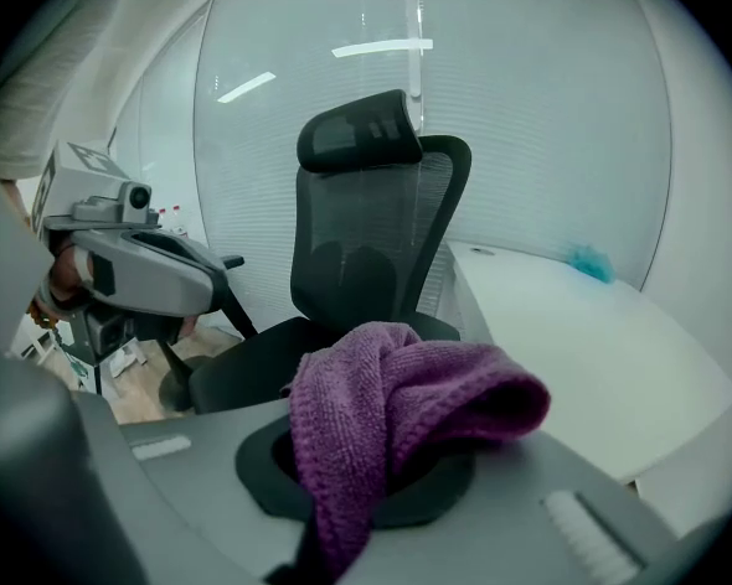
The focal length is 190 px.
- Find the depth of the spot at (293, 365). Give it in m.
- about 0.485 meters
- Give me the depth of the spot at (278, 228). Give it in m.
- about 0.737 meters
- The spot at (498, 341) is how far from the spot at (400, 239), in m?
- about 0.328 meters
